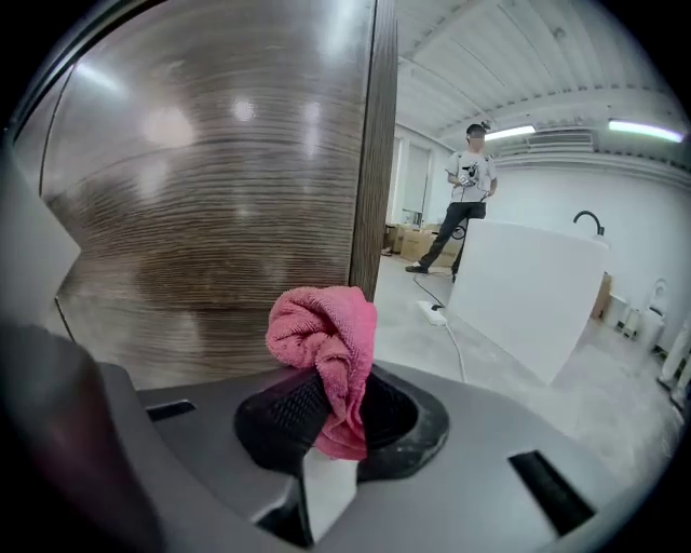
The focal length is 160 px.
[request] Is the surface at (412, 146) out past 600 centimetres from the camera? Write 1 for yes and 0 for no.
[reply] 0
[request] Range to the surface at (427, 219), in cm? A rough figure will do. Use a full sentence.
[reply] The estimated depth of the surface at (427, 219) from the camera is 349 centimetres.
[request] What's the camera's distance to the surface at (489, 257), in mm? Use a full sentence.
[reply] From the viewpoint of this photo, the surface at (489, 257) is 672 millimetres away.
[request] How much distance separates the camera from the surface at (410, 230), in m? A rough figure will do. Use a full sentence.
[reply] The camera sees the surface at (410, 230) at a depth of 2.44 metres.
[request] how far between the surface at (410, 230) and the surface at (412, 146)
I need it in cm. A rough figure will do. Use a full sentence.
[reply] The actual distance between the surface at (410, 230) and the surface at (412, 146) is close to 225 centimetres.
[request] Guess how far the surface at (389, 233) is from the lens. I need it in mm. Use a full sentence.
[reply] The camera is separated from the surface at (389, 233) by 2808 millimetres.
